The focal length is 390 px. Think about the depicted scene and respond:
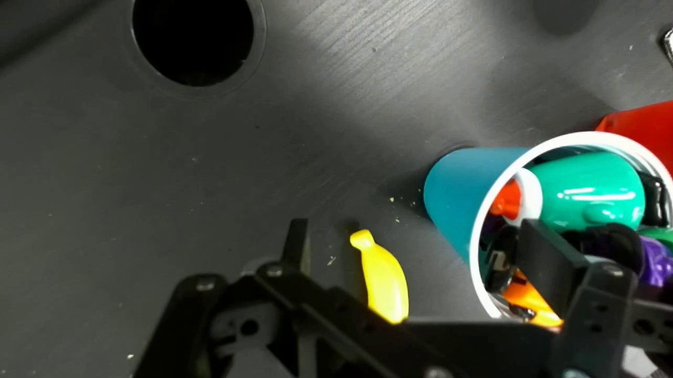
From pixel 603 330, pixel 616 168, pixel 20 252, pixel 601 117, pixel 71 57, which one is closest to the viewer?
pixel 603 330

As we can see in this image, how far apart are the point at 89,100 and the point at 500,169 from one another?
24.5 centimetres

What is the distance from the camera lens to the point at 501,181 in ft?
0.564

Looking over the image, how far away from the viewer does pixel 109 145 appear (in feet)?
0.826

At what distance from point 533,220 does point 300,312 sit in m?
0.105

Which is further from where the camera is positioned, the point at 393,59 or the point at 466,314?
the point at 466,314

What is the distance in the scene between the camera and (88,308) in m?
0.275

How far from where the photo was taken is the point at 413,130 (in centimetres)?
27.2

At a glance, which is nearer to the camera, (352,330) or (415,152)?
(352,330)

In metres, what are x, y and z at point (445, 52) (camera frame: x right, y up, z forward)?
(0.074, 0.093, 0.262)

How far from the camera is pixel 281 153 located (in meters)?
0.265

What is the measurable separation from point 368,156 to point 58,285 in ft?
0.762

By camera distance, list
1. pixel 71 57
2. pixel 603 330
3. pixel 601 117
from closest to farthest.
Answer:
pixel 603 330 < pixel 71 57 < pixel 601 117

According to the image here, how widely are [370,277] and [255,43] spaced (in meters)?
0.176

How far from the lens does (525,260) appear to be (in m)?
0.152

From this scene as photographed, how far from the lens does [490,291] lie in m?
0.182

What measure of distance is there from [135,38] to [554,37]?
0.277m

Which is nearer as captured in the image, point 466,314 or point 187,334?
point 187,334

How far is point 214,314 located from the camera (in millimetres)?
96

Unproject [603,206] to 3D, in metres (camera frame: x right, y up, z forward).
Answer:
(0.112, -0.007, 0.161)

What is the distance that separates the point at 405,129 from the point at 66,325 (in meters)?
0.277

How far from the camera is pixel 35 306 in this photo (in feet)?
0.886

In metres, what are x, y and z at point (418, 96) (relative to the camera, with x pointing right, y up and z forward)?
(0.056, 0.064, 0.267)
